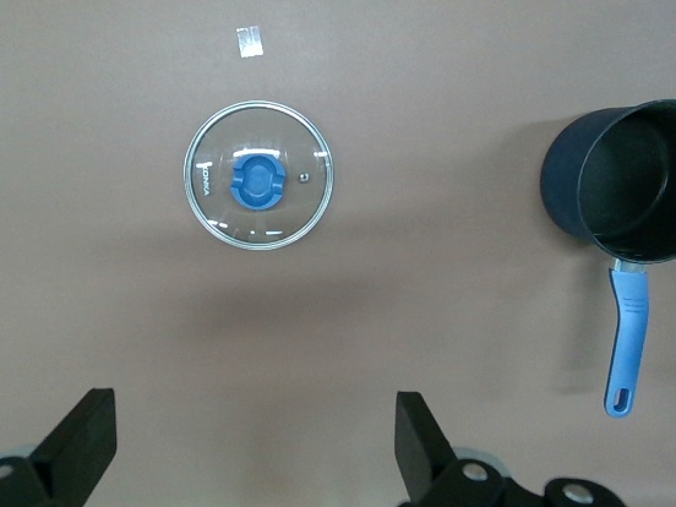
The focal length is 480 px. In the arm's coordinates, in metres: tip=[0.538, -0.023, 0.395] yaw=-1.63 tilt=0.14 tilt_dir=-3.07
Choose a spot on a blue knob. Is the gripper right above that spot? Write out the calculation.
Blue knob: at (257, 173)
Going straight down, the gripper lands at: (272, 206)
Offset right in the image ≈ -0.014 m
Offset up in the image ≈ 0.035 m
Image right, in the arm's axes = (cos(yaw), sin(yaw)) = (cos(-1.63), sin(-1.63)) = (-0.059, -0.998)
Image up, in the arm's axes = (-sin(yaw), cos(yaw)) = (0.998, -0.059)
Move = offset right × image right + offset up × image up = -0.014 × (-0.059, -0.998) + 0.035 × (0.998, -0.059) = (0.036, 0.012) m
New position = tip + move = (0.538, -0.023) + (0.036, 0.012) = (0.574, -0.011) m
Length of the move = √(0.036² + 0.012²) = 0.038 m
Lined up (within 0.02 m)? 0.038 ≥ 0.02, so no
